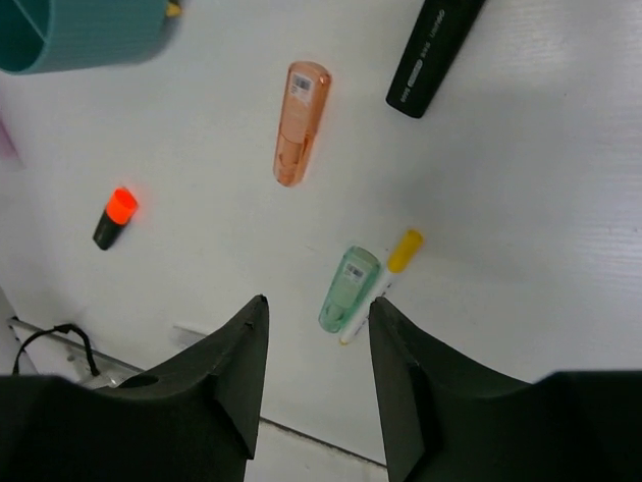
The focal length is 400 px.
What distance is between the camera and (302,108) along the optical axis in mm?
252

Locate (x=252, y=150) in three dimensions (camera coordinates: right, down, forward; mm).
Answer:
(-52, -68, 303)

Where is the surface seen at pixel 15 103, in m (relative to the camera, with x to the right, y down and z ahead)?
(-0.338, -0.152, 0.445)

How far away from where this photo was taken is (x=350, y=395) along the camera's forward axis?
36.8 centimetres

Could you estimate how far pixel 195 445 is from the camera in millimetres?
61

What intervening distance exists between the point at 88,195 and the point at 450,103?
405 mm

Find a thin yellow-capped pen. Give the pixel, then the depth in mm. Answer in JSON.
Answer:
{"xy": [385, 276], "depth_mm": 288}

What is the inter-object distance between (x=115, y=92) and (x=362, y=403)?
35.4 cm

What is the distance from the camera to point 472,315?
0.267 metres

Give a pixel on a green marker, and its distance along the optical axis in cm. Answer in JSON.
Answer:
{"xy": [349, 289], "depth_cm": 29.6}

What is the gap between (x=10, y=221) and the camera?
59.1cm

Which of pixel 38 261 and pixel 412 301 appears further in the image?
pixel 38 261

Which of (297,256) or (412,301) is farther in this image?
(297,256)

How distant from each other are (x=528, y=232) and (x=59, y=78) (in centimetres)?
43.0

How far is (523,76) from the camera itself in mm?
196

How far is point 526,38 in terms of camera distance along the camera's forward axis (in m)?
0.189

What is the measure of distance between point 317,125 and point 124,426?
0.238m

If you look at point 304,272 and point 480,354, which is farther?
point 304,272

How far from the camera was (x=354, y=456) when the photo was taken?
40.3cm
